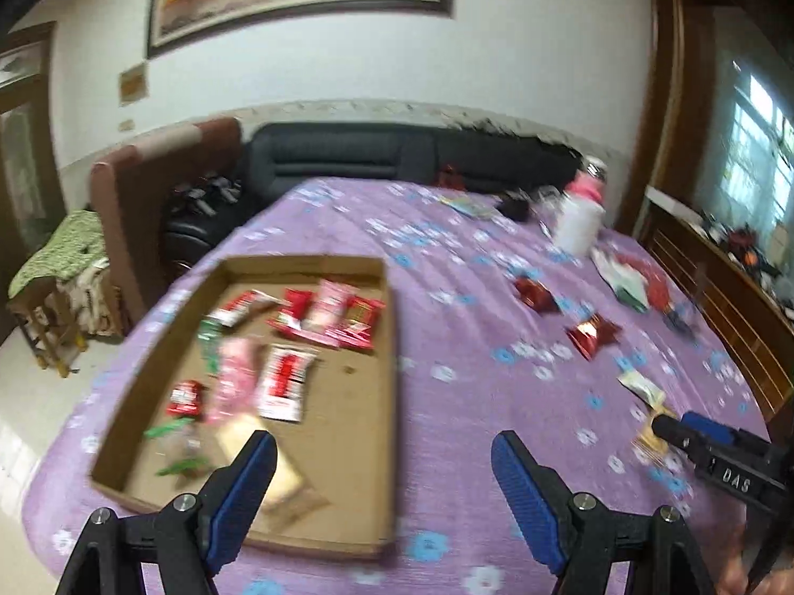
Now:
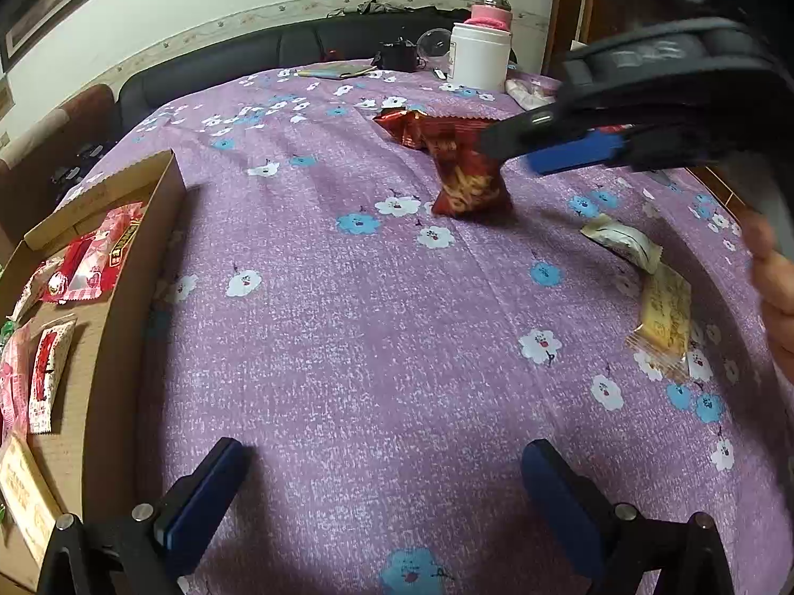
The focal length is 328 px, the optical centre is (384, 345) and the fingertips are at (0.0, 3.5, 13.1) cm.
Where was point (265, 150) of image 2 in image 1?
[438, 279]
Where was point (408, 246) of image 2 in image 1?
[529, 376]
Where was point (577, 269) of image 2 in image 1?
[612, 401]
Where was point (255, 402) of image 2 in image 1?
[458, 436]
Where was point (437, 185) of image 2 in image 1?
[544, 339]
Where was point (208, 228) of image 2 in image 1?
[413, 329]
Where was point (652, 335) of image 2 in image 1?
[646, 441]
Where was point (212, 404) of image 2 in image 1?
[433, 432]
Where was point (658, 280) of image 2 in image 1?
[656, 412]
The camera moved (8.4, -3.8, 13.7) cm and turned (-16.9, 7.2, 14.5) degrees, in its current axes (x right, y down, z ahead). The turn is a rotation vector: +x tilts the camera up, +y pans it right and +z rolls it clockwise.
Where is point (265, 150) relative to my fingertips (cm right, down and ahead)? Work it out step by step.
In image 1: (438, 279)
Lens distortion: too large to triangulate
Depth by eye: about 23.1 cm
Right of the camera: about -10.2 cm
Down from the camera: about -16.8 cm
From the fingertips = (right, down, depth) - fingertips = (-10.2, -16.8, 23.1) - (0.0, 3.5, 13.1) = (-10.2, -20.3, 10.0) cm
Is that point where the fingertips would close? no
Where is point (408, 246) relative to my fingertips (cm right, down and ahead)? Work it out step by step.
In image 1: (529, 376)
Lens distortion: too large to triangulate
Depth by eye: about 16.7 cm
Right of the camera: about 1.2 cm
Down from the camera: about -5.2 cm
From the fingertips = (right, down, depth) - fingertips = (1.2, -5.2, 16.7) - (0.0, 3.5, 13.1) = (1.2, -8.7, 3.6) cm
Is that point where the fingertips would close? no
